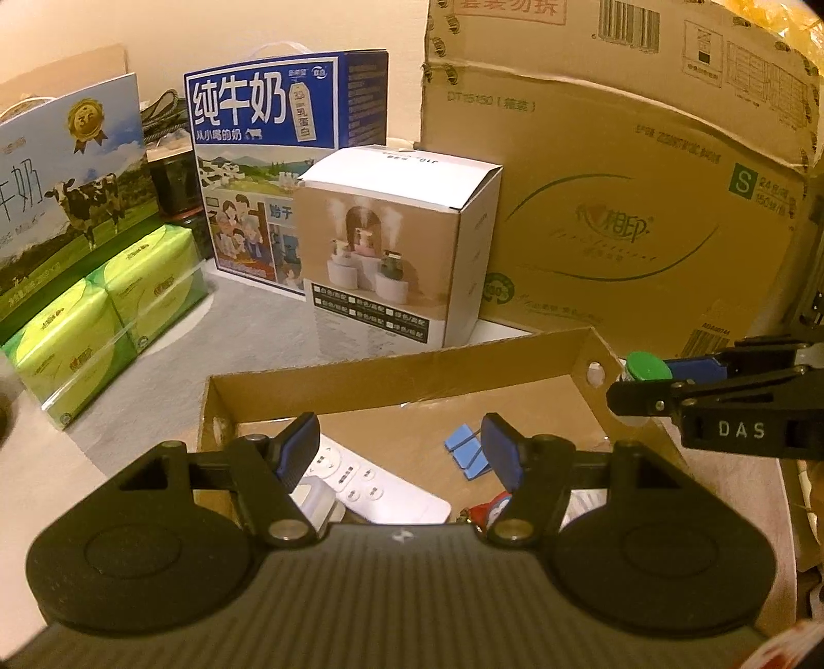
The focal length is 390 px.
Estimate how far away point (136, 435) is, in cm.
28.8
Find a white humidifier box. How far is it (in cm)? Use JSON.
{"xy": [401, 246], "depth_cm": 26.2}
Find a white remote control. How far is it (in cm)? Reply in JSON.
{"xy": [370, 484], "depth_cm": 25.8}
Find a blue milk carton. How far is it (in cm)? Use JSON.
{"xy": [268, 154], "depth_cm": 35.3}
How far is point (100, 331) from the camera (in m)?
0.303
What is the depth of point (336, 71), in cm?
27.5
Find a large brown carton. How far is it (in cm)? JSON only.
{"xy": [618, 207], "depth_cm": 29.9}
